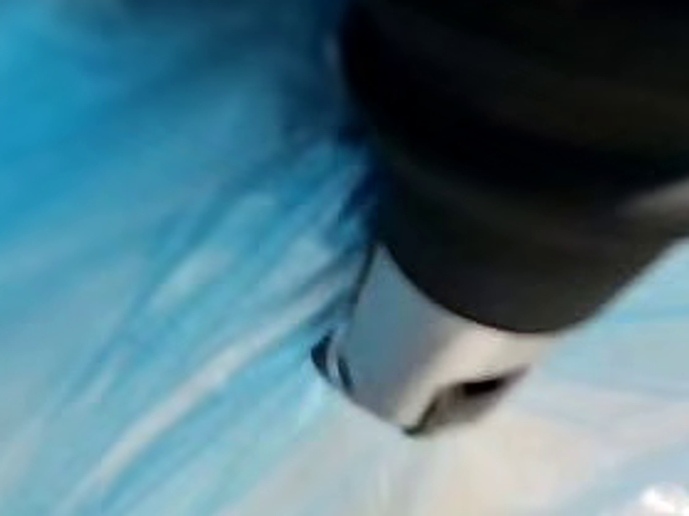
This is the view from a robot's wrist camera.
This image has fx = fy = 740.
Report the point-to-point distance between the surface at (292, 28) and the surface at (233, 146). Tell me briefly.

Estimated: 1.0 inches.

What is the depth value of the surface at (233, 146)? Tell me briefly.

It's roughly 4.5 inches from the lens.

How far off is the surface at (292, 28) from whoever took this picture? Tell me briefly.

Looks like 3.8 inches.

